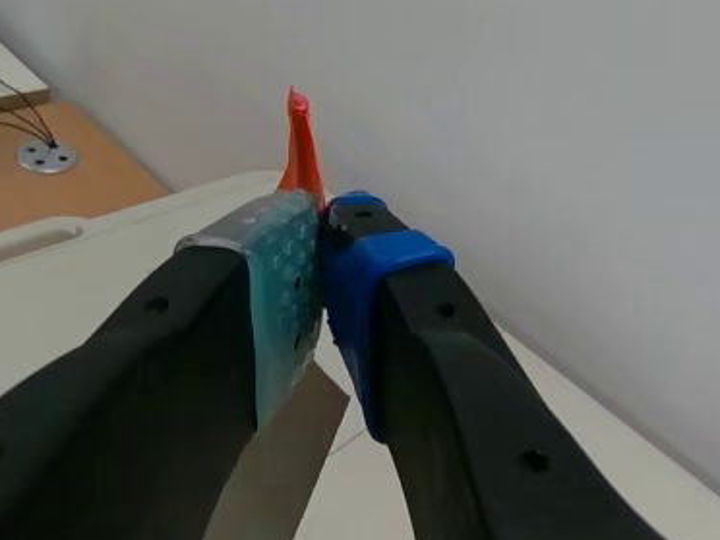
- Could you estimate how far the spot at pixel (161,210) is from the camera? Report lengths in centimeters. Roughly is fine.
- 63 cm
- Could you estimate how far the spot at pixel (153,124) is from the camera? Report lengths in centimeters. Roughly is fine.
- 99 cm
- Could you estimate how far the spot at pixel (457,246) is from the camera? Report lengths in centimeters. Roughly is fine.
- 72 cm
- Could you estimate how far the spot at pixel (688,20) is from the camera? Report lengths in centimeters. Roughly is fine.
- 51 cm
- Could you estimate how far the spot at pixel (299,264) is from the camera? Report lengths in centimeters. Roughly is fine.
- 12 cm
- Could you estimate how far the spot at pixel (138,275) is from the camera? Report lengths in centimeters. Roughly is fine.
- 57 cm
